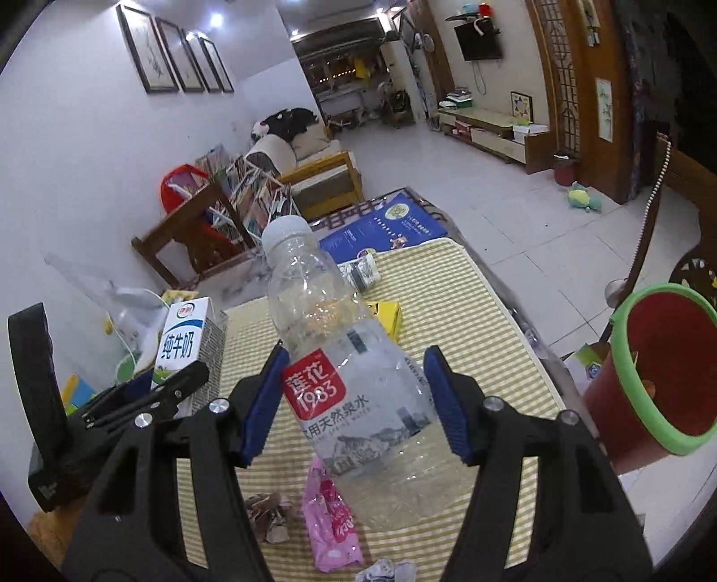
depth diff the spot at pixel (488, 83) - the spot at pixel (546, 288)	1114 mm
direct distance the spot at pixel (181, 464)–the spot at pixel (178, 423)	365 mm
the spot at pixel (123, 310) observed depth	486 mm
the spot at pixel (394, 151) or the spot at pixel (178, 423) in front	The spot at pixel (178, 423)
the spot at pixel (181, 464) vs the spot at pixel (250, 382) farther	The spot at pixel (181, 464)
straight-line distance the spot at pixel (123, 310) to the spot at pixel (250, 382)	657 mm
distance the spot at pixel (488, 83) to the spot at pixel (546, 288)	2593 mm
